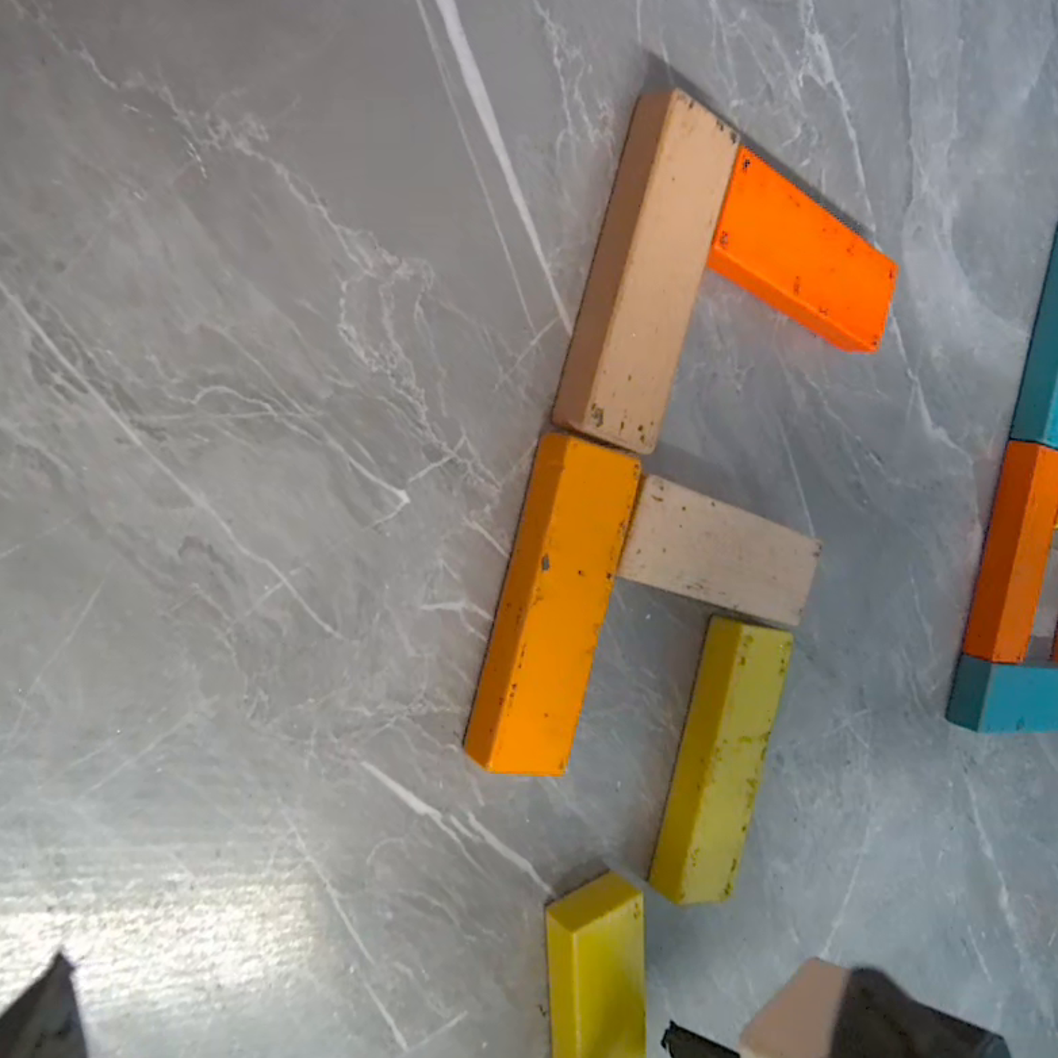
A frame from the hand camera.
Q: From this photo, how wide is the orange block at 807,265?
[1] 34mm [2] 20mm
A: [1] 34mm
